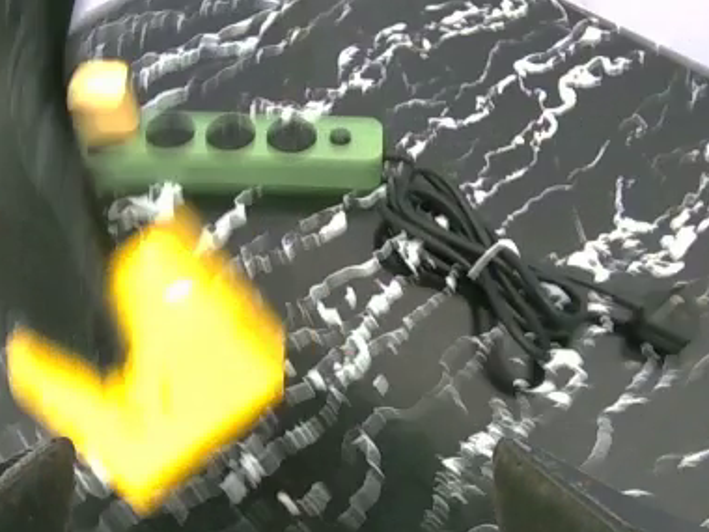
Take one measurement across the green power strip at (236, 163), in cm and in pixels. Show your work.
Actual size ≈ 5.7 cm
Endpoints: (236, 114), (236, 191)
Size in pixels = 191 - 114 = 77 px
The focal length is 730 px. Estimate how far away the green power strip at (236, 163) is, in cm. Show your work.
Depth = focal length * actual size / size in pixels = 730 * 5.7 / 77 = 54.0 cm
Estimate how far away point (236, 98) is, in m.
0.601
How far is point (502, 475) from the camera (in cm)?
14.3
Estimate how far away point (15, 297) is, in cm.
19.2
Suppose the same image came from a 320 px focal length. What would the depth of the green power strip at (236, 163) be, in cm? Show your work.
Depth = focal length * actual size / size in pixels = 320 * 5.7 / 77 = 23.7 cm
